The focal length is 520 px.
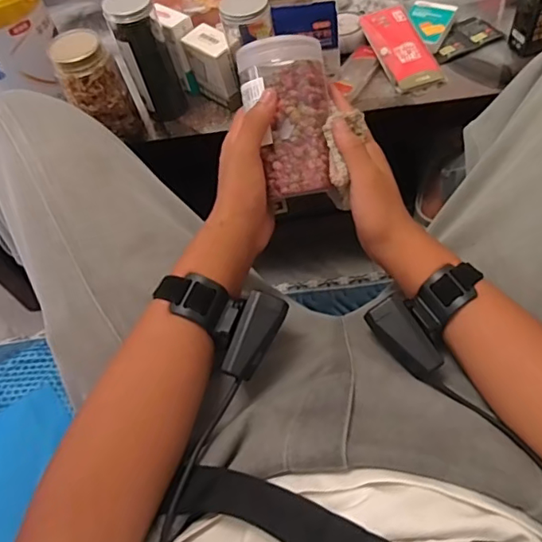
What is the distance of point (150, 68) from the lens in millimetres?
720

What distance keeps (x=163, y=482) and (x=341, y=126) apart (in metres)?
0.31

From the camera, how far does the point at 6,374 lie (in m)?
0.62

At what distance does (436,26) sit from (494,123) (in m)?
0.28

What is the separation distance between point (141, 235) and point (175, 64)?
38.4 centimetres

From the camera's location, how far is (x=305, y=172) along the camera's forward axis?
0.46m

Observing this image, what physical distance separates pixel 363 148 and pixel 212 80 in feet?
1.26

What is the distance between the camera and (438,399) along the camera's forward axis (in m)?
0.42

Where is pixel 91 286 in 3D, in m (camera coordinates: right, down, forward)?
(-0.152, 0.010, 0.471)

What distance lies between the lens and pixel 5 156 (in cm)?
52.2

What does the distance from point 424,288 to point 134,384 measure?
0.24 metres

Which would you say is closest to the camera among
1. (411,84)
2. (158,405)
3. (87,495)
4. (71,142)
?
(87,495)

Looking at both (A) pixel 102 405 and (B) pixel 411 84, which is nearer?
(A) pixel 102 405

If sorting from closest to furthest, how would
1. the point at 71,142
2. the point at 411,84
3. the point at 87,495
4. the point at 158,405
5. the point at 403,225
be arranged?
the point at 87,495, the point at 158,405, the point at 403,225, the point at 71,142, the point at 411,84

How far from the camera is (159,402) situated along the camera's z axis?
393mm

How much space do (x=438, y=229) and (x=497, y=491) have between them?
0.26m

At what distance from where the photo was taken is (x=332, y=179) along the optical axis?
45.6cm

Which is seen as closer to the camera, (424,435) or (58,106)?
(424,435)

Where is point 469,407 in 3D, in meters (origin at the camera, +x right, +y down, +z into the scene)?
(0.160, 0.107, 0.416)

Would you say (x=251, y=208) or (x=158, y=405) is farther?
(x=251, y=208)

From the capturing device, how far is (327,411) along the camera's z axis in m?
0.40

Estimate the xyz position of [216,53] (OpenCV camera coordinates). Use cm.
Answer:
(-7.5, -30.0, 69.3)

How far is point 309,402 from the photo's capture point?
0.42m
